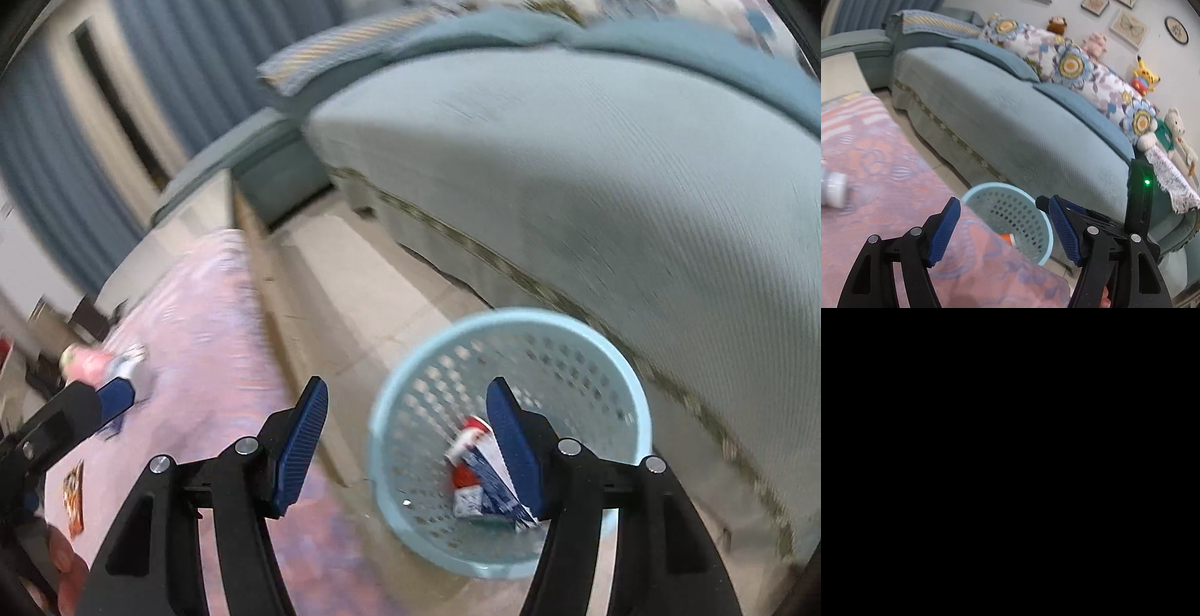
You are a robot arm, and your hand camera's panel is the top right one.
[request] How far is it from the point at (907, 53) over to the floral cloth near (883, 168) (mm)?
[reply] 833
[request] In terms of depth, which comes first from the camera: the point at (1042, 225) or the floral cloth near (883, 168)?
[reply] floral cloth near (883, 168)
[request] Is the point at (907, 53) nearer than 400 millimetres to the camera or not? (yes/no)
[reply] No
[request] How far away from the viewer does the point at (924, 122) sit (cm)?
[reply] 68.5
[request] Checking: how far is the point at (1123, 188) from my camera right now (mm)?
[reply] 468
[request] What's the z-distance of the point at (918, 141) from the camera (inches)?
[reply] 29.4
